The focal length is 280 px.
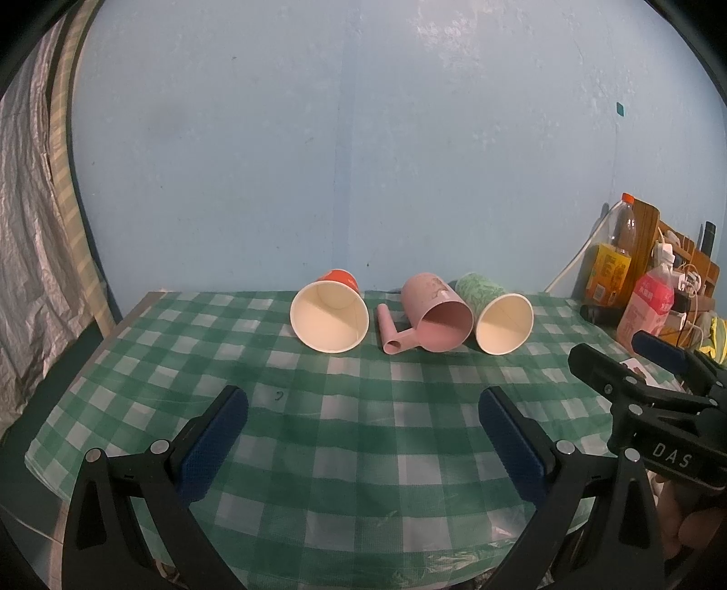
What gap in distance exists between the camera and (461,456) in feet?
0.684

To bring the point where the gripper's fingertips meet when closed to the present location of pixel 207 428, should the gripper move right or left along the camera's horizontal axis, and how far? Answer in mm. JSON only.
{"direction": "left", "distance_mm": 49}

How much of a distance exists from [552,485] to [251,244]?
0.447 metres

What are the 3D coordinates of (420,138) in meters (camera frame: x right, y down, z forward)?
(0.084, -0.242, 0.345)

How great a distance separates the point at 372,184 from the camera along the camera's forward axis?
0.378 metres

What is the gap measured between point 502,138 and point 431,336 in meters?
0.333

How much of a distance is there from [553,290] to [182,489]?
2.093ft

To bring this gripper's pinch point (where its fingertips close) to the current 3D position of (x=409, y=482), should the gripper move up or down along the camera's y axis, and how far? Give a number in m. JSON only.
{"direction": "down", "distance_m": 0.106}

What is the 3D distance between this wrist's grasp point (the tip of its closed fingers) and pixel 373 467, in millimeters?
119

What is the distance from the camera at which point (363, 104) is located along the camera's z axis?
1.034ft

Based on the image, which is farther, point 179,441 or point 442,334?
point 442,334

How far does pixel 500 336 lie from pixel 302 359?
0.883 feet

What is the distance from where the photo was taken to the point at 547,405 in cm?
25.5

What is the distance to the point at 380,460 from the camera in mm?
206

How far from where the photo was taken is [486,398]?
0.321ft

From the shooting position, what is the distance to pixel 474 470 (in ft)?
0.641

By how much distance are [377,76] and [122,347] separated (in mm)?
519

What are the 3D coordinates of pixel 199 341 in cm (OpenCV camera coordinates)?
(-21.1, 4.6, 31.8)

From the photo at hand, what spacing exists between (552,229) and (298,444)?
536 mm

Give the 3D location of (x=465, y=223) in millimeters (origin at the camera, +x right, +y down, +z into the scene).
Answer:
(167, -134, 417)

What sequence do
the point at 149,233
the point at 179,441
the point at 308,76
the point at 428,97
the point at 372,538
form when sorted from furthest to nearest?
the point at 149,233 → the point at 428,97 → the point at 308,76 → the point at 372,538 → the point at 179,441

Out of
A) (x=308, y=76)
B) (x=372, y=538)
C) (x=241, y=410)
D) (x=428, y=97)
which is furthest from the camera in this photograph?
(x=428, y=97)

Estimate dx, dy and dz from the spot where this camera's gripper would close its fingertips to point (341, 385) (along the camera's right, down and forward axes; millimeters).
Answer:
(-21, 47, 150)

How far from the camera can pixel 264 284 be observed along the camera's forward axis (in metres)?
0.443

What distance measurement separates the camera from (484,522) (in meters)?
0.150

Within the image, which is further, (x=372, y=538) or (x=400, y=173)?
(x=400, y=173)

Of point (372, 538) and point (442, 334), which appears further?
point (442, 334)
